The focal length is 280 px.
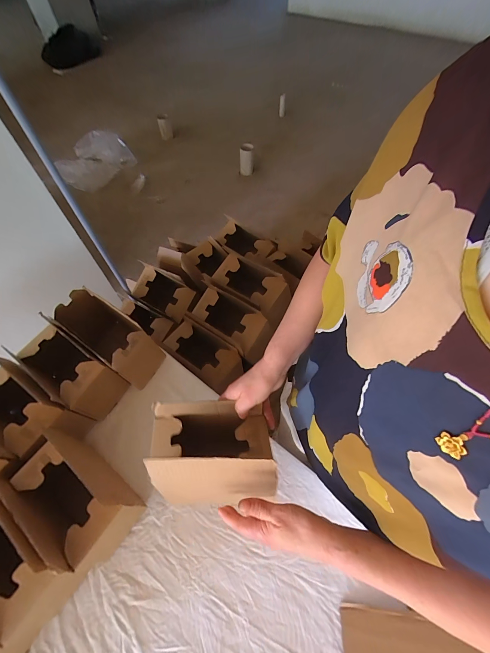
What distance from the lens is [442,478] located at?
20.8 cm

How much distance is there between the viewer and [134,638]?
476 mm

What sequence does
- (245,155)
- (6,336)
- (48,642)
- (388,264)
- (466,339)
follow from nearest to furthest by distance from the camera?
(466,339), (388,264), (48,642), (6,336), (245,155)

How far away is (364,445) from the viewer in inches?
11.39

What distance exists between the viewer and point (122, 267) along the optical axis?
1.737 m

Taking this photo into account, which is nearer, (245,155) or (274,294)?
(274,294)

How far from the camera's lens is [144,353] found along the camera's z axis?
638 millimetres

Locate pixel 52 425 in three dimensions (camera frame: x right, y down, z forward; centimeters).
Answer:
(-37.1, 19.0, 53.9)

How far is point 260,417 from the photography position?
48.0cm

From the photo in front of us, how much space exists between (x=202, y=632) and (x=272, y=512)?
32.2 centimetres

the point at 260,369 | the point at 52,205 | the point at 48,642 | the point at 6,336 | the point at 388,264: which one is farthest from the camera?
the point at 6,336

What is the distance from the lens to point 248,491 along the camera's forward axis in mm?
456

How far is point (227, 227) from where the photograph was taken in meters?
1.114

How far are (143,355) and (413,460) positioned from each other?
0.555 meters

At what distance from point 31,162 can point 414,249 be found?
0.829 m

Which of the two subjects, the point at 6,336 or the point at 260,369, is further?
the point at 6,336

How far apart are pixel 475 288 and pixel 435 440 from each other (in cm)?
11.3

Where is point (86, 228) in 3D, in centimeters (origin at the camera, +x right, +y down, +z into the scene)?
(-47.4, -29.3, 83.8)

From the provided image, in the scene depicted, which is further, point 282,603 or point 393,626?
point 282,603

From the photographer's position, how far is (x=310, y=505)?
0.558m

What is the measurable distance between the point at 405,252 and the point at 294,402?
296 mm

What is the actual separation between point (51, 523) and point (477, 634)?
571mm

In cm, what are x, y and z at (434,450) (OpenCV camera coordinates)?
(14.0, 9.2, 20.6)
